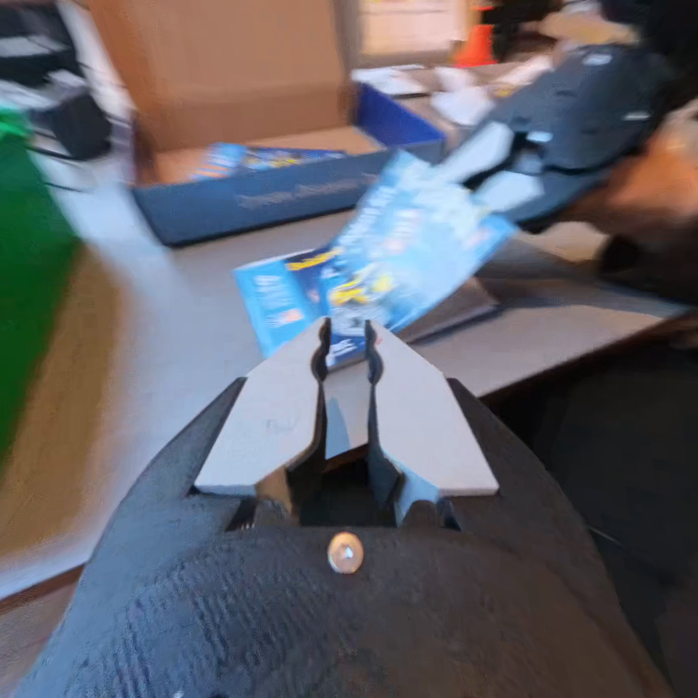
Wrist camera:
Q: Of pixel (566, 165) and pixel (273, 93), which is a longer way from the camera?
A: Pixel (273, 93) is further away.
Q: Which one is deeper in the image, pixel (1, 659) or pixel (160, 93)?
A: Pixel (1, 659) lies farther out.
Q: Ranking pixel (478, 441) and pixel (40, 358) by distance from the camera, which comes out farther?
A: That's pixel (40, 358).
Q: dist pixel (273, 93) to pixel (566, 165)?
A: I get 41.6cm.
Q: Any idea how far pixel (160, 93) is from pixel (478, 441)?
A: I get 52.8cm.
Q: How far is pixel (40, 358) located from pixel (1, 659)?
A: It's about 85.2cm.
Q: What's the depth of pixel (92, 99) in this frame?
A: It's roughly 37.5cm from the lens.
